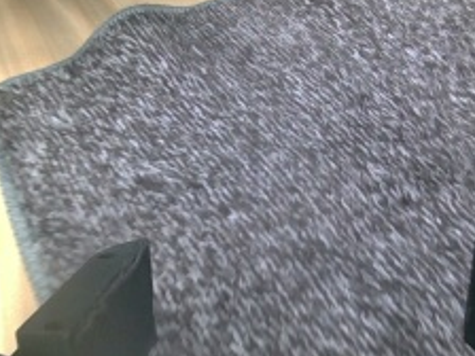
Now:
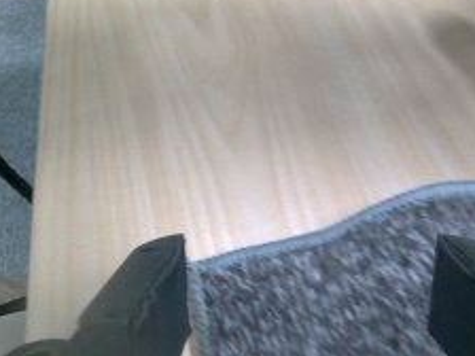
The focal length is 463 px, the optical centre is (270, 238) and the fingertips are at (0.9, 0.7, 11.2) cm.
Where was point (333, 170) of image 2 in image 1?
[26, 30]
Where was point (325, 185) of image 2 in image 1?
[21, 44]
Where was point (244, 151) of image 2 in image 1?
out of view
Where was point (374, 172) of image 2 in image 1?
[58, 24]
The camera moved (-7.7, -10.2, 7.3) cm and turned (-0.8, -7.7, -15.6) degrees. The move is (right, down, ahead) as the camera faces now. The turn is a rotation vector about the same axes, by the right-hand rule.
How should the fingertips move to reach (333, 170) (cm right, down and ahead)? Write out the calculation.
In image 1: (26, 30)
Lens distortion: small
Corrected for the turn = (26, 30) rotated by (0.8, 7.7, 15.6) degrees = (160, -14)
Shift in y = -14 - 170 = -184 px
Pixels from centre = -14 - 238 = -252 px
Depth = (focal length * move down - pixels from centre * move ahead) / shift = (463 * (-10.2) - (-252) * 7.3) / (-184) = (-4722.6 - (-1839.6)) / (-184) = -2883 / (-184) = 15.7 cm
Right of the camera = (x - centre x) * depth / focal length = (333 - 270) * 15.7 / 463 = 2.1 cm
Down from the camera = (y - centre y) * depth / focal length = (170 - 238) * 15.7 / 463 = -2.3 cm
From the fingertips = (right, down, depth) - fingertips = (2.1, -2.3, 15.7) - (0.9, 0.7, 11.2) = (1.2, -3.0, 4.5) cm
Between the fingers? no
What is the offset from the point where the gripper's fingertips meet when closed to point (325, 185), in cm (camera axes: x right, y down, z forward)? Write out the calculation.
In image 1: (21, 44)
Lens distortion: small
Corrected for the turn = (21, 44) rotated by (0.8, 7.7, 15.6) degrees = (152, -2)
Shift in y = -2 - 185 = -187 px
Pixels from centre = -2 - 238 = -240 px
Depth = (focal length * move down - pixels from centre * move ahead) / shift = (463 * (-10.2) - (-240) * 7.3) / (-187) = (-4722.6 - (-1752)) / (-187) = -2970.6 / (-187) = 15.9 cm
Right of the camera = (x - centre x) * depth / focal length = (325 - 270) * 15.9 / 463 = 1.9 cm
Down from the camera = (y - centre y) * depth / focal length = (185 - 238) * 15.9 / 463 = -1.8 cm
From the fingertips = (right, down, depth) - fingertips = (1.9, -1.8, 15.9) - (0.9, 0.7, 11.2) = (1.0, -2.5, 4.7) cm
Between the fingers? no
